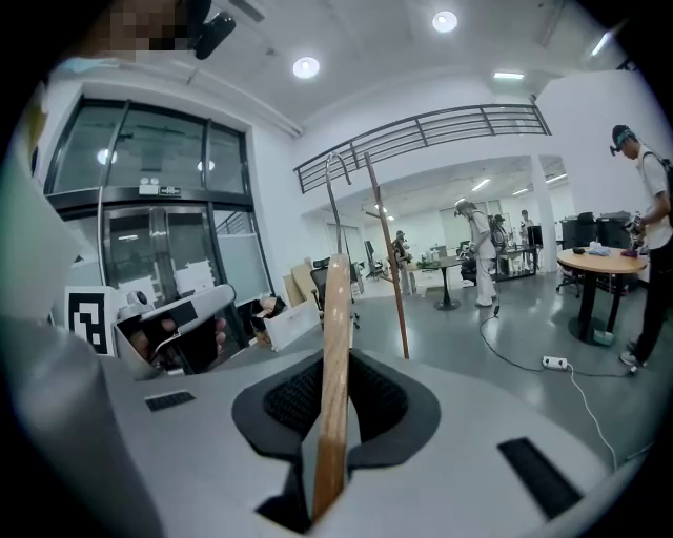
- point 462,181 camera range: 3.4 m
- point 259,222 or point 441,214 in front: Point 259,222
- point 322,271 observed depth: 2.9 m
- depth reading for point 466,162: 2.2 m
